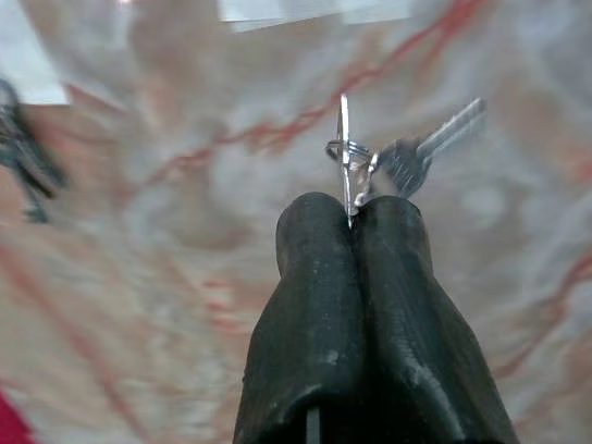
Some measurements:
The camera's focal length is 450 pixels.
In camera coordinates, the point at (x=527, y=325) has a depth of 30.6 centimetres.
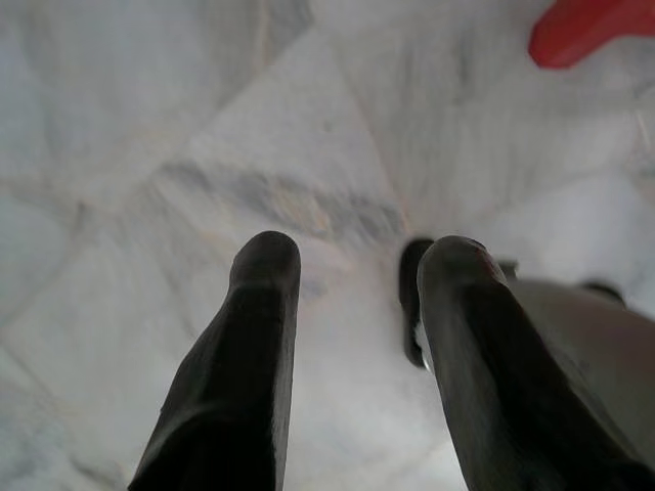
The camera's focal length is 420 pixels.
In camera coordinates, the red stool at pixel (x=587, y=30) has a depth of 49.3 centimetres.
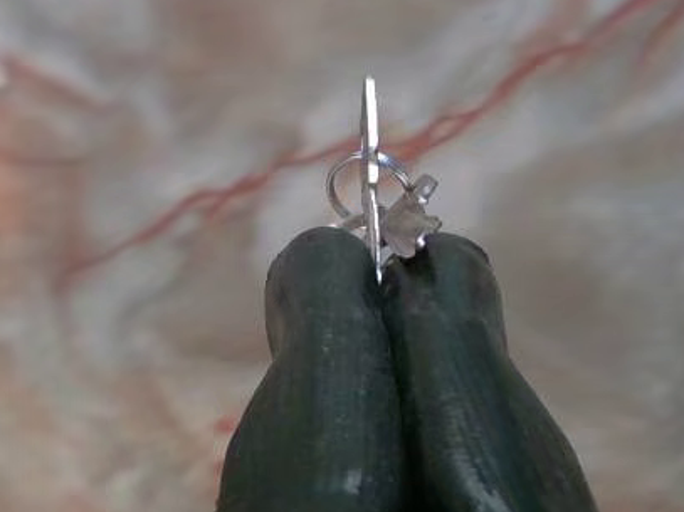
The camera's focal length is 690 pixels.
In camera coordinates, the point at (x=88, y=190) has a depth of 24.2 centimetres.
